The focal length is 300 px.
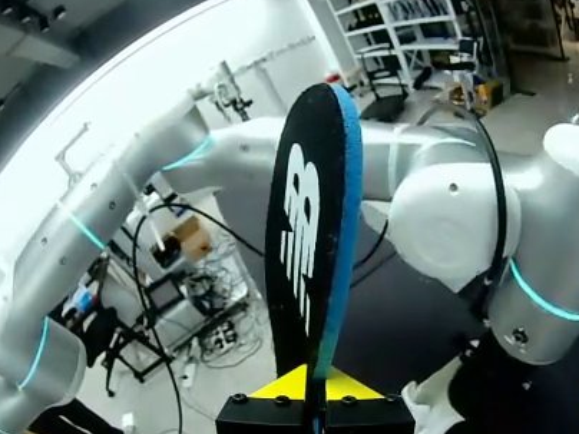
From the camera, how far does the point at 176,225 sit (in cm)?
318.4

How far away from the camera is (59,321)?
1566mm

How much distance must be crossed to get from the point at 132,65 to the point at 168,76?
2.048 ft

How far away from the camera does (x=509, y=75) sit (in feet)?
8.877

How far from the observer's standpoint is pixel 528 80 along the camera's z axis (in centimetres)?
283.0

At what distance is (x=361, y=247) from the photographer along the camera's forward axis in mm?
829

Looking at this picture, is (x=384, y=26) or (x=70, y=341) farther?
(x=384, y=26)

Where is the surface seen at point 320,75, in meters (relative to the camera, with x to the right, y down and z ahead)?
(0.479, -2.491, 4.879)

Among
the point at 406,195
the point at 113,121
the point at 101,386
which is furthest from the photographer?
the point at 113,121

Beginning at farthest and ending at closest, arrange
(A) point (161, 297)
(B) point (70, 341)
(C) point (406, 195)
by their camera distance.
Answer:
1. (A) point (161, 297)
2. (B) point (70, 341)
3. (C) point (406, 195)

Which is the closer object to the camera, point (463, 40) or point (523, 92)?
point (463, 40)

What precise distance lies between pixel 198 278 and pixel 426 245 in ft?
7.628

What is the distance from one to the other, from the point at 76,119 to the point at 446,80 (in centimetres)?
527.6

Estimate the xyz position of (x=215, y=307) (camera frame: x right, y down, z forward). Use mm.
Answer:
(-529, 620, 2028)

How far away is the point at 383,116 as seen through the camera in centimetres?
326.2

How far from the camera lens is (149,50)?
3736 mm

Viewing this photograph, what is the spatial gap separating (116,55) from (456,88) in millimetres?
4439

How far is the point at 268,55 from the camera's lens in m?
3.676

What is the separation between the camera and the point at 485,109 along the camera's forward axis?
2659 millimetres

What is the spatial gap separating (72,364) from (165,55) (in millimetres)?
4725

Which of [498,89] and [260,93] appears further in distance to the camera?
[260,93]

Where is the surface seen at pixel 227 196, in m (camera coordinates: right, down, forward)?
(-0.333, -0.112, 1.604)

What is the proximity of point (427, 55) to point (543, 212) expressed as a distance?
4785mm
